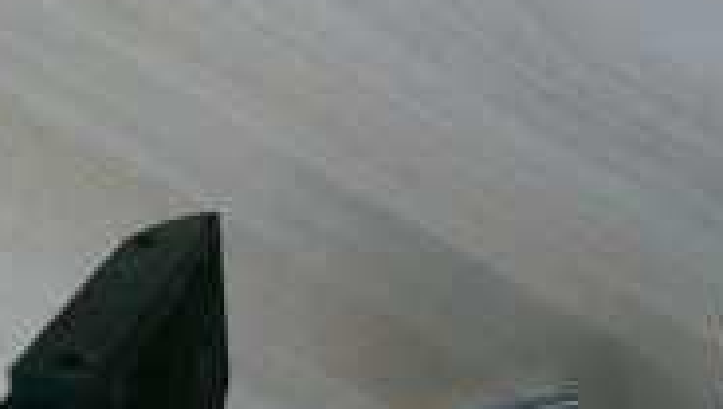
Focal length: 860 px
**Question:** How far would I have to move to get from pixel (280, 277) to pixel (115, 37) in a straight line (centimeters)? A rough figure will do. Reply in plain English.
**Answer:** A straight line from pixel (280, 277) to pixel (115, 37) would be 5 cm long.

**Question:** What is the distance between pixel (375, 253) and pixel (76, 49), measured point to point (centimeters)? A rough figure will do. Reply in plain English.
**Answer:** The vector from pixel (375, 253) to pixel (76, 49) has a length of 6 cm.

**Question:** i need the depth for pixel (115, 37)
(in centimeters) A rough figure will do. Reply in plain English.
**Answer:** Measured from the camera, pixel (115, 37) is 14 cm away.

**Question:** Give the depth of pixel (375, 253) relative to the camera. (in centimeters) A rough figure will do. Reply in plain English.
**Answer:** The depth of pixel (375, 253) is 13 cm.

**Question:** Estimate the camera's range to pixel (713, 41). (in centimeters) A rough figure will do. Reply in plain English.
**Answer:** The image puts pixel (713, 41) at a depth of 13 cm.

**Question:** What depth would a depth sensor at the camera report for pixel (131, 64) (centimeters)? A rough figure will do. Reply in plain English.
**Answer:** In this image, the depth of pixel (131, 64) is roughly 14 cm.

